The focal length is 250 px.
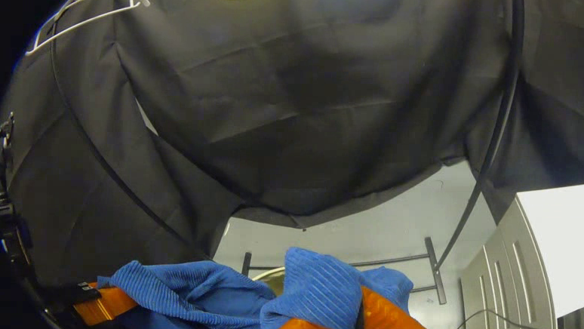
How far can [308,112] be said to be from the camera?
89.3 cm

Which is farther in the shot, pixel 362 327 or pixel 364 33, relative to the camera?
pixel 364 33

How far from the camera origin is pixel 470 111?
80.2 centimetres

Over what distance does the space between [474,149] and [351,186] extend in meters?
0.647

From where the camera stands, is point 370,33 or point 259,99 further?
point 259,99

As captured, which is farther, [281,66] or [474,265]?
[281,66]

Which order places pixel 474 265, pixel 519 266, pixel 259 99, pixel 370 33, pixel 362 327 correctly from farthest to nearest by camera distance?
1. pixel 259 99
2. pixel 370 33
3. pixel 474 265
4. pixel 519 266
5. pixel 362 327

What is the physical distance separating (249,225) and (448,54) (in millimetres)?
1364

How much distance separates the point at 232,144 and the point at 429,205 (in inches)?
37.10

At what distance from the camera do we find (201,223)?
4.015 ft

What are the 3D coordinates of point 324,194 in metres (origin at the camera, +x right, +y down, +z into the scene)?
(0.149, 0.159, 1.121)

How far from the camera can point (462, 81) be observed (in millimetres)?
733

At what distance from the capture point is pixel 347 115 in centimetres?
87.2

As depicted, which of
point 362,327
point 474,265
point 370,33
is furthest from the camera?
point 370,33

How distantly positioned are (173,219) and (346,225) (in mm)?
843

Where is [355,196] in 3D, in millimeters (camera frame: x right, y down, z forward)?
(301, 176, 1127)

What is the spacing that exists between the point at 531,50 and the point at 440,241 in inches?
38.61

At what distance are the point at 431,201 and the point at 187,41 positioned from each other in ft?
4.378

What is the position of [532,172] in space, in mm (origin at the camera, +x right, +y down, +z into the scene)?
(955, 15, 614)

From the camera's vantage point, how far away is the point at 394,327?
0.077m

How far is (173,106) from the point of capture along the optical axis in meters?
0.951

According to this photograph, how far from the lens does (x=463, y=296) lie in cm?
55.3

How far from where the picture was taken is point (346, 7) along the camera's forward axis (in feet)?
2.099
